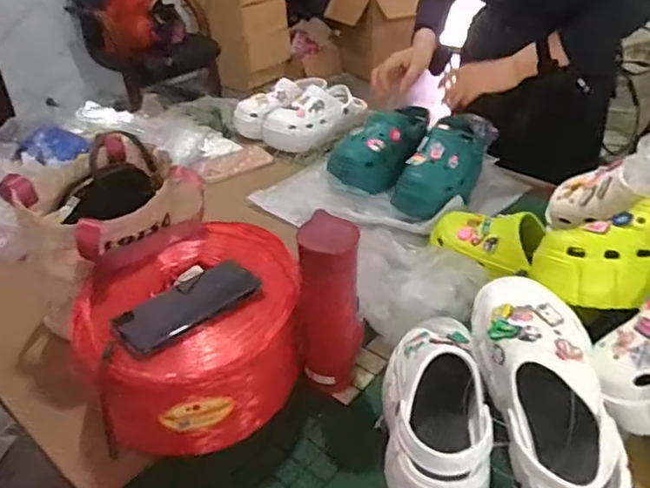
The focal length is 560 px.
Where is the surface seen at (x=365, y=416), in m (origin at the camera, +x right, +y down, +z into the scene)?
(0.048, 0.201, 0.662)

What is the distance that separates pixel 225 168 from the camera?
117.8 cm

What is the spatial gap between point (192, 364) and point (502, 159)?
864mm

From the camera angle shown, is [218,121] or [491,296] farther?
[218,121]

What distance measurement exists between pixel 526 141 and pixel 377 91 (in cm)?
34.6

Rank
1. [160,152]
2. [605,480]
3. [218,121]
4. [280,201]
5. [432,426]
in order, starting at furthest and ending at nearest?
1. [218,121]
2. [280,201]
3. [160,152]
4. [432,426]
5. [605,480]

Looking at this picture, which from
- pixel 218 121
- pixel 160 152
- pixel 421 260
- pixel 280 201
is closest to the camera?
pixel 421 260

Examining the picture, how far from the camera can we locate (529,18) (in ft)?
3.832

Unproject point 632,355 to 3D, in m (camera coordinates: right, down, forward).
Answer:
(0.316, 0.115, 0.581)

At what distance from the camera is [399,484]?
0.521m

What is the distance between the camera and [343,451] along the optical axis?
63.2 centimetres

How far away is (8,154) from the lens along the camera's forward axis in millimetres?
1013

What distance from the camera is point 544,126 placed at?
1157 mm

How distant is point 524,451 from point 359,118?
932 mm

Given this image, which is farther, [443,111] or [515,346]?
[443,111]

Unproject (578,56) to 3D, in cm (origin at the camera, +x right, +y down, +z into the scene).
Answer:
(48.5, -35.9, 108.2)

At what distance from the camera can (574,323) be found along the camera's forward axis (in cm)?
59.5

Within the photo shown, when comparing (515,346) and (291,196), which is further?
(291,196)

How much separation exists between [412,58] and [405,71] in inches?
1.13

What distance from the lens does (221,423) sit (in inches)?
24.47

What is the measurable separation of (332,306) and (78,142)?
0.632 m

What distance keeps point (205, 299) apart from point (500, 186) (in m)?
0.675

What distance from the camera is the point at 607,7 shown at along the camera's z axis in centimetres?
102.8
